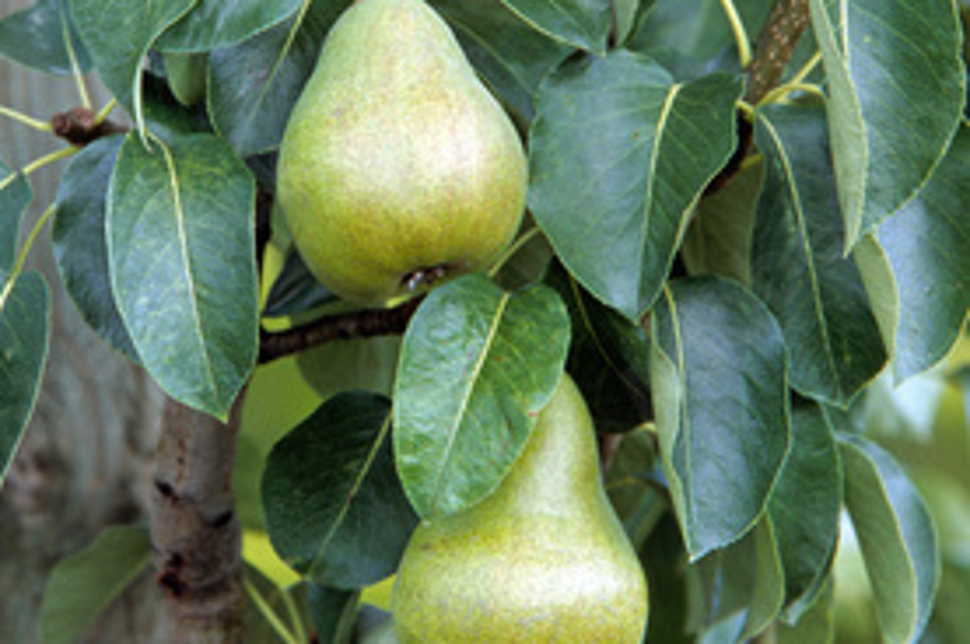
Q1. What's the z-distance of the green leaf seen at <810, 257> from the camera? (Unit: m) Answer in JSON.
A1. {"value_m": 0.793}

Q2. At what distance from the camera does the green pear seen at <527, 582> appear? (Unit: m) Answer in JSON.
A2. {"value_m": 0.747}

Q3. how big is the green leaf seen at <810, 257> lengthwise
(Unit: m) Answer in JSON.
A3. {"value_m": 0.086}

Q4. Say how far the green leaf seen at <810, 257> is from the green pear seen at <527, 582>. (Unit: m) Answer in JSON.
A4. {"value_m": 0.126}

